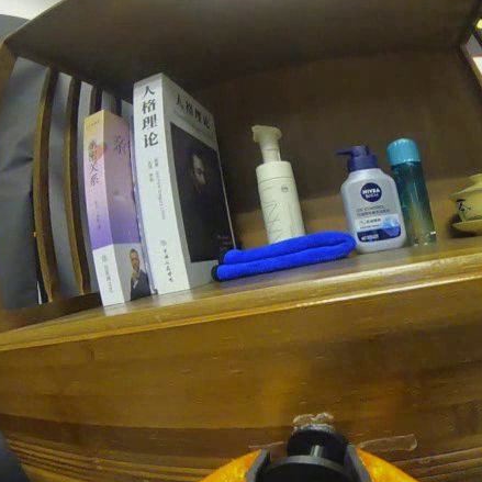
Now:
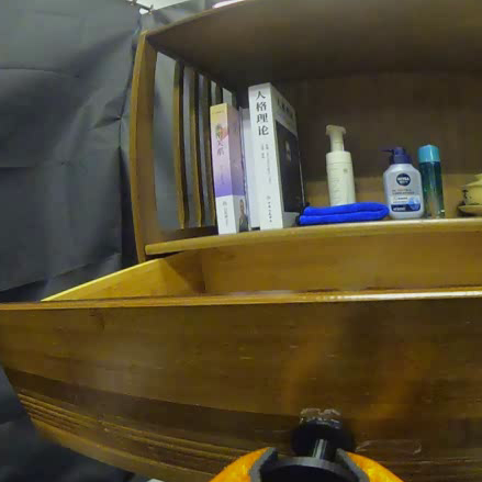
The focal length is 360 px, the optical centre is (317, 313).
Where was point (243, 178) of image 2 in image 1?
[135, 217]
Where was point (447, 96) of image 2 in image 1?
[414, 80]
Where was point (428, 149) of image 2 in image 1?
[402, 146]
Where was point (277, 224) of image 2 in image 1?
[180, 283]
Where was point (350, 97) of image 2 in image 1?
[288, 94]
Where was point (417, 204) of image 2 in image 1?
[396, 227]
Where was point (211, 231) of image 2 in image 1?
[93, 301]
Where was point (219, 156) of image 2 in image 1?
[92, 187]
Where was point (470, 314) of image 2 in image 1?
moved
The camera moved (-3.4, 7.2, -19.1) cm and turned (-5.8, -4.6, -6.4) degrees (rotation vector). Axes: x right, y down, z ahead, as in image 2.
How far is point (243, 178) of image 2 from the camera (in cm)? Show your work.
In image 1: (135, 217)
Lens distortion: too large to triangulate
Depth ≈ 50.8 cm
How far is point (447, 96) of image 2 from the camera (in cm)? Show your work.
In image 1: (414, 80)
Lens distortion: too large to triangulate
Depth ≈ 54.6 cm
